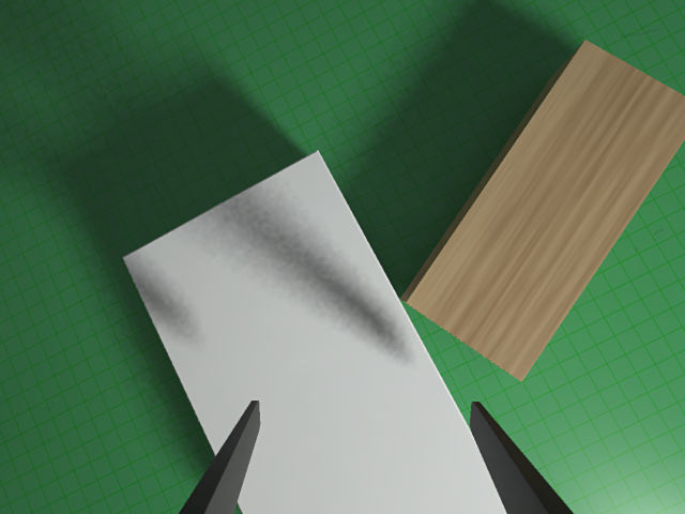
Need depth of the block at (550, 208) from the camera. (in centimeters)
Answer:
About 15.0 centimeters.
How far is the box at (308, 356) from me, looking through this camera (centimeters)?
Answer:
About 14.5 centimeters.
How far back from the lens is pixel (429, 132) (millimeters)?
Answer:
About 186 millimeters.
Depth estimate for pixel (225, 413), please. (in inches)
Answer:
About 5.7 inches.
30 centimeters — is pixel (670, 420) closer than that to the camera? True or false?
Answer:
True.
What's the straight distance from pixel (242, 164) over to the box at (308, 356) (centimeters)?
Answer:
About 11.0 centimeters.
